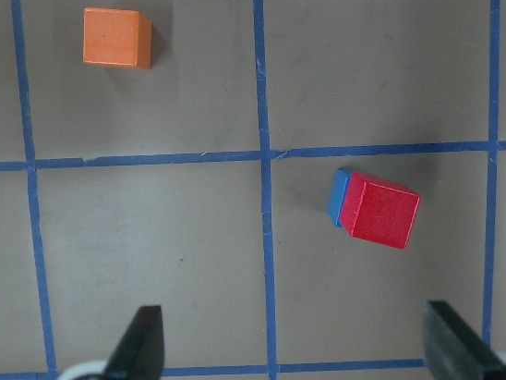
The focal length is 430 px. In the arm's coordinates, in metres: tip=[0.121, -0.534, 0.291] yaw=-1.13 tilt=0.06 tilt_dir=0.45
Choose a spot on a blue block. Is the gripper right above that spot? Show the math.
Blue block: at (342, 176)
Where the gripper would land: (271, 197)
Offset right in the picture: about 0.069 m
Offset up in the picture: about 0.024 m
Picture right, in the arm's axes = (cos(yaw), sin(yaw)) = (cos(-1.13), sin(-1.13)) = (0.427, -0.904)
Picture up, in the arm's axes = (-sin(yaw), cos(yaw)) = (0.904, 0.427)
Move = offset right * picture right + offset up * picture up = 0.069 * (0.427, -0.904) + 0.024 * (0.904, 0.427) = (0.051, -0.052) m
Target = tip + move = (0.121, -0.534) + (0.051, -0.052) = (0.172, -0.586) m
Length of the move = sqrt(0.051^2 + (-0.052)^2) = 0.073 m
Lined up (within 0.02 m)? 0.073 >= 0.02, so no
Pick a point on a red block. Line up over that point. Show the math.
Red block: at (379, 211)
Where the gripper would land: (271, 197)
Offset right in the picture: about 0.088 m
Offset up in the picture: about 0.001 m
Picture right, in the arm's axes = (cos(yaw), sin(yaw)) = (cos(-1.13), sin(-1.13)) = (0.427, -0.904)
Picture up, in the arm's axes = (-sin(yaw), cos(yaw)) = (0.904, 0.427)
Move = offset right * picture right + offset up * picture up = 0.088 * (0.427, -0.904) + 0.001 * (0.904, 0.427) = (0.038, -0.079) m
Target = tip + move = (0.121, -0.534) + (0.038, -0.079) = (0.159, -0.613) m
Length of the move = sqrt(0.038^2 + (-0.079)^2) = 0.088 m
Lined up already (within 0.02 m)? 0.088 >= 0.02, so no
